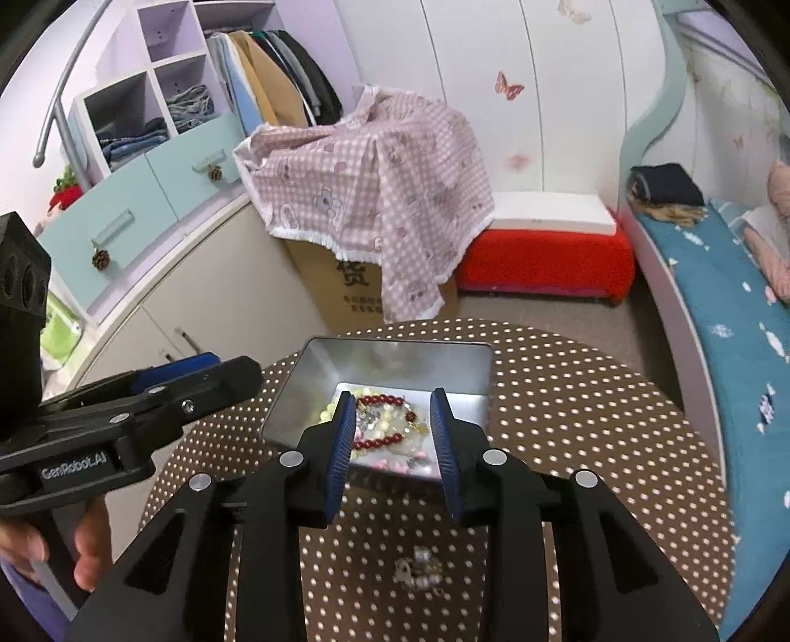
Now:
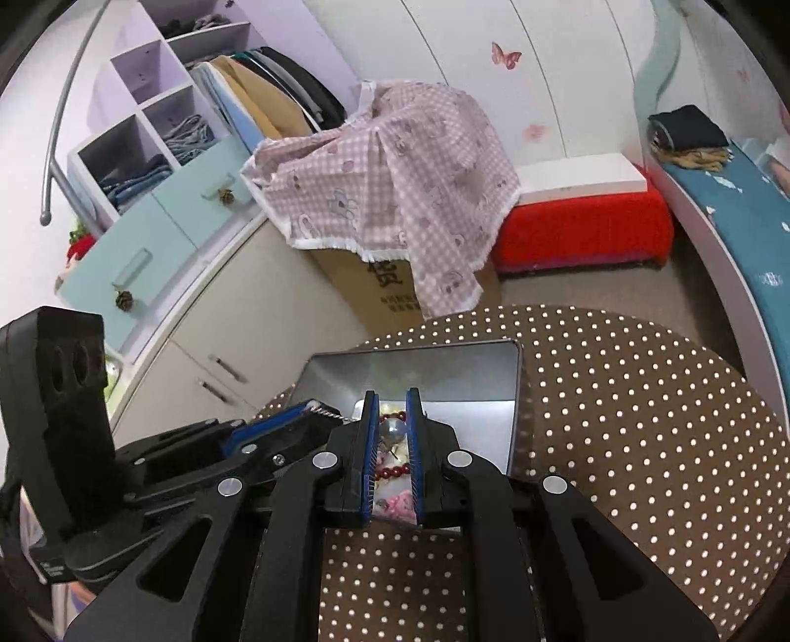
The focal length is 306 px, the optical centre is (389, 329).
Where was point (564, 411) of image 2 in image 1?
[516, 407]
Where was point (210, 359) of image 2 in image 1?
[176, 331]
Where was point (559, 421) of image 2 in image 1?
[512, 414]
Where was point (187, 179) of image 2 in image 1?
[182, 147]
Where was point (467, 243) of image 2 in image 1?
[436, 257]
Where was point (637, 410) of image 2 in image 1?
[576, 413]
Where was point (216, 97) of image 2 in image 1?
[226, 71]
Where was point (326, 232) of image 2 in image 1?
[305, 225]
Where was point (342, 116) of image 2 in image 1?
[338, 113]
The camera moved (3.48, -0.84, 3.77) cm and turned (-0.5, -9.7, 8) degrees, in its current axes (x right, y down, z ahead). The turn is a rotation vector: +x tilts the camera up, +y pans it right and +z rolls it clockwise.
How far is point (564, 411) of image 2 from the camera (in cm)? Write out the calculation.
In image 1: (516, 407)
Lens distortion: too large to triangulate
Estimated depth ≈ 16.6 cm
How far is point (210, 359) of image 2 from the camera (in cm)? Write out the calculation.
In image 1: (176, 331)
Lens distortion: too large to triangulate
Estimated depth ≈ 66.9 cm
